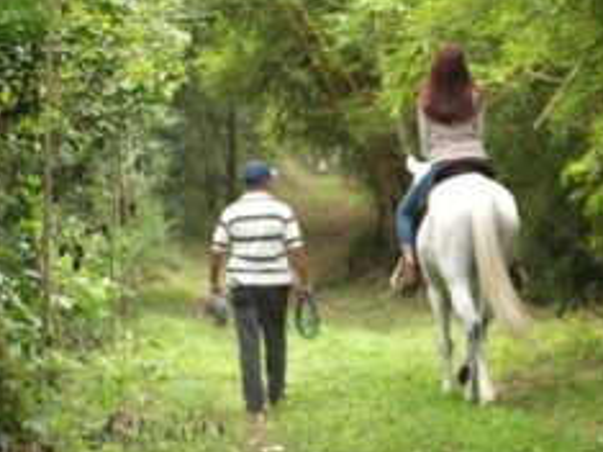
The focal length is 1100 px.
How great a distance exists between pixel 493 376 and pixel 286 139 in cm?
1279

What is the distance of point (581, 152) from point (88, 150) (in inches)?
204

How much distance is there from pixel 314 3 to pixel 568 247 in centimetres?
595

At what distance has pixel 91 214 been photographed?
27.6 feet

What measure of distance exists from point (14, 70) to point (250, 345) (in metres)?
2.69

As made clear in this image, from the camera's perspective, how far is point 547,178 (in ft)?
38.0

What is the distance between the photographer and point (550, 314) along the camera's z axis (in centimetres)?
1213

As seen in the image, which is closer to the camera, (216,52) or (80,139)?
(80,139)

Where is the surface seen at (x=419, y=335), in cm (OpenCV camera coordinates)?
(138, 127, 1272)

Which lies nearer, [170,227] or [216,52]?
[216,52]

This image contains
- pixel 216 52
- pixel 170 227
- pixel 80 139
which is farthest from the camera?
pixel 170 227

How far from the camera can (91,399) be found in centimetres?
542

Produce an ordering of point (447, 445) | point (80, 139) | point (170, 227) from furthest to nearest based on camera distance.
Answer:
1. point (170, 227)
2. point (80, 139)
3. point (447, 445)

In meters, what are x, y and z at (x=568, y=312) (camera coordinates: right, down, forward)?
(2.92, 0.95, 11.79)

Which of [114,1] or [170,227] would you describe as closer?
[114,1]

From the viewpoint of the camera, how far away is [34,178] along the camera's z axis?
6.06 metres

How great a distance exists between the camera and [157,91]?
26.1ft

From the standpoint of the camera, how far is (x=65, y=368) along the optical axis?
5.19 metres

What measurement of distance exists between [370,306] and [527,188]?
5.23m

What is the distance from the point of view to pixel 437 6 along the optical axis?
6.86m

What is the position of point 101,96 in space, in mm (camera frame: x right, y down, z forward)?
(-1242, -821, 7163)

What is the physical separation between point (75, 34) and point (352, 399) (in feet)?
10.5

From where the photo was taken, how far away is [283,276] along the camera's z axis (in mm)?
7689
